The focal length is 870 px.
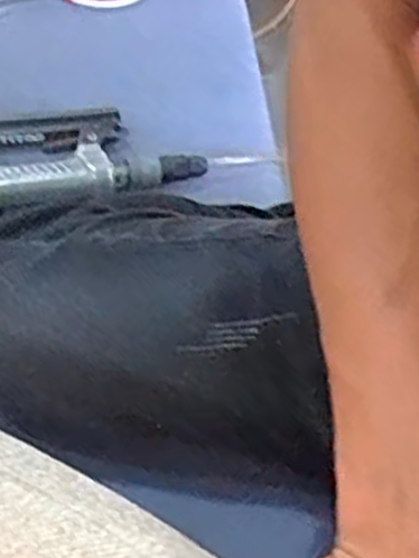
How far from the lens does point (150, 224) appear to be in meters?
0.538

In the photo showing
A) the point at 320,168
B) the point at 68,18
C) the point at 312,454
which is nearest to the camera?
the point at 320,168

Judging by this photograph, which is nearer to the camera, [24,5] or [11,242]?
[11,242]

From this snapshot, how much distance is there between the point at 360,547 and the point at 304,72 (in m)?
0.194

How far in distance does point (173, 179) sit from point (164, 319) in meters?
0.256

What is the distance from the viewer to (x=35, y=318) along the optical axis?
1.690 ft

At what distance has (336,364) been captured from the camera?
13.73 inches

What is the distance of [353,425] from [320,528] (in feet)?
0.828

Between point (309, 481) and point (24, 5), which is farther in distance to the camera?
point (24, 5)

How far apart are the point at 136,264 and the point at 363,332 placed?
206 millimetres

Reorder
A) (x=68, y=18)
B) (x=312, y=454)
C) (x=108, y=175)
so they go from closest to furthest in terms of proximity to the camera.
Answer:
(x=312, y=454), (x=108, y=175), (x=68, y=18)

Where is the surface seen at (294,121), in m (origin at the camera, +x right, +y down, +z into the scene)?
(0.036, -0.068, 0.378)

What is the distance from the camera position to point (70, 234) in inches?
21.01

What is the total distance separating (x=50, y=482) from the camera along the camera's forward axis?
0.335 meters

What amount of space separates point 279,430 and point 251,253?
116mm

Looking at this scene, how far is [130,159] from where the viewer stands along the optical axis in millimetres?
738

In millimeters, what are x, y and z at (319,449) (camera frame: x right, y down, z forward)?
(69, 108, 561)

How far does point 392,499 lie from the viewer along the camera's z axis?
320 millimetres

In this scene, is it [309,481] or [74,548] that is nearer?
[74,548]

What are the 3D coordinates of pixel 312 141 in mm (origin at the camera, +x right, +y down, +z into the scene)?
(43, -58, 368)

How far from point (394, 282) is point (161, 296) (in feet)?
0.653

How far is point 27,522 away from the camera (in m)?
0.325

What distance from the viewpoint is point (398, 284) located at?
34.0 cm
